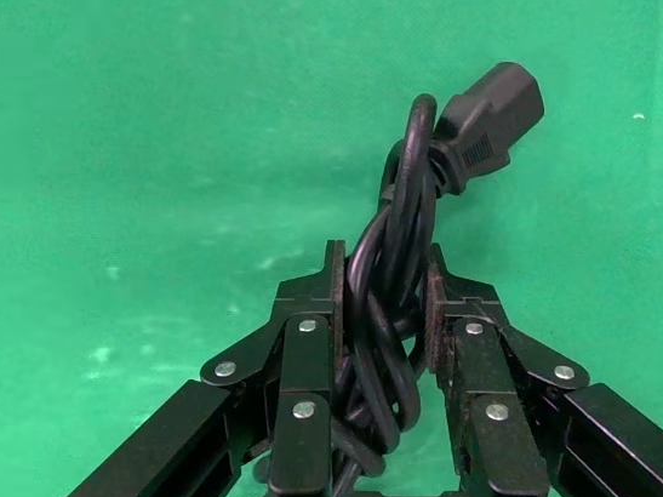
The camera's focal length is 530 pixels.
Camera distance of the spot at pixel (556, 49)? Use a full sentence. Relative to the camera, the spot at pixel (556, 49) sits at a depth of 0.177 meters.
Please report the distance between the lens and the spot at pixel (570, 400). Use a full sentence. In this image, the depth of the spot at pixel (570, 400) is roughly 0.099 meters.
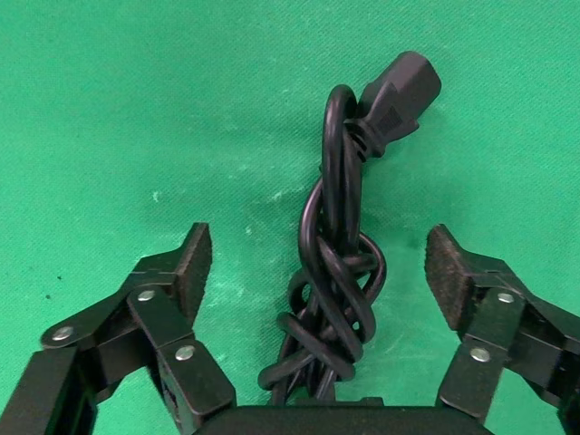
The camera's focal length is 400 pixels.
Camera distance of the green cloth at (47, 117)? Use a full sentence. Relative to the camera, the green cloth at (47, 117) sits at a depth of 0.172 meters.
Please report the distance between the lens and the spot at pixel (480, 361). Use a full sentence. In this image, the depth of the spot at pixel (480, 361) is roughly 0.085 meters.
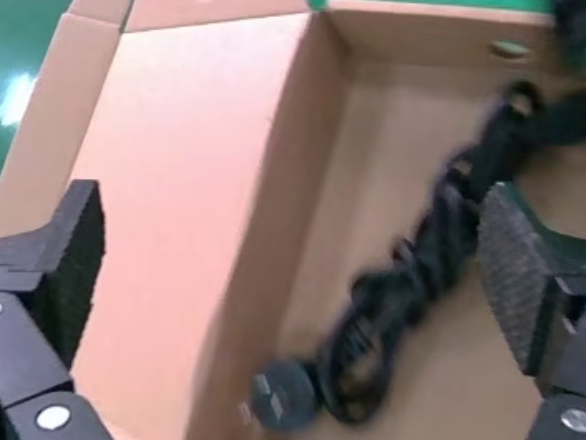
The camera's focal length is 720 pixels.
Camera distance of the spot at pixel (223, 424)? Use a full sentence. Relative to the camera, the spot at pixel (223, 424) sits at a depth of 0.359 meters.
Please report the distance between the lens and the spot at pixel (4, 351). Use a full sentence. In this image, the depth of the spot at pixel (4, 351) is roughly 0.102 meters.
